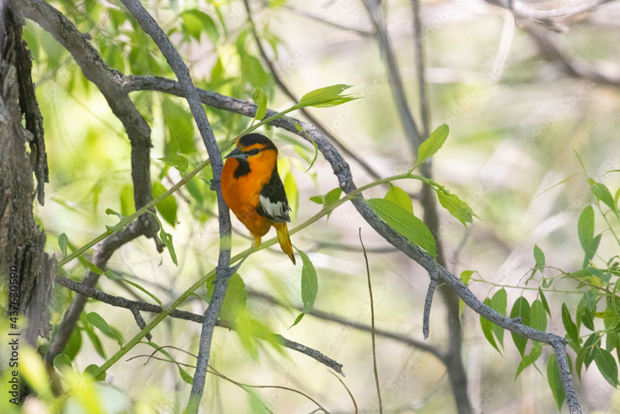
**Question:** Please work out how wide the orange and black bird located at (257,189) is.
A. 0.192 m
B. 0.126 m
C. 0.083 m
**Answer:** C

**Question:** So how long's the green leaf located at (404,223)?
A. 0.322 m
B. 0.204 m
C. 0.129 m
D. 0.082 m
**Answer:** D

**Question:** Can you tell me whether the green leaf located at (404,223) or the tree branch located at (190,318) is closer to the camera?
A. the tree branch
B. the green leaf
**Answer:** B

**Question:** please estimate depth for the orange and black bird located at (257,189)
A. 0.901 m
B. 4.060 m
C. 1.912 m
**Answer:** A

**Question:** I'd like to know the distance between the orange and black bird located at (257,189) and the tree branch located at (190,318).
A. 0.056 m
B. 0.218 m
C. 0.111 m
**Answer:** B

